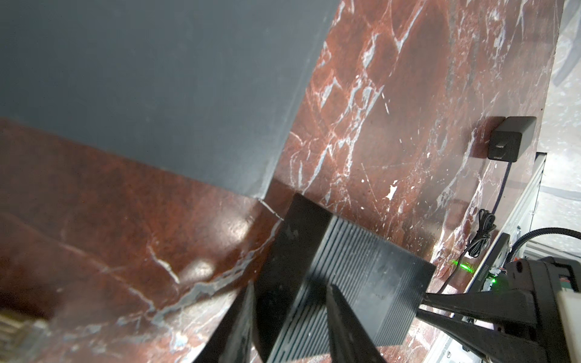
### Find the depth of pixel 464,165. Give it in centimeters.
About 22.1 cm from the camera.

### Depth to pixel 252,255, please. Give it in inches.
Estimated at 4.0 in.

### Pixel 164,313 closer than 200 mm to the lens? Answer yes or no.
Yes.

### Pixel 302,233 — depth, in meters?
Somewhere near 0.093 m.

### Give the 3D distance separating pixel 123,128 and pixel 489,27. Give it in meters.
About 0.277 m.

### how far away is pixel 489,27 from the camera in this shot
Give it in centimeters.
Roughly 17.9 cm from the viewpoint.

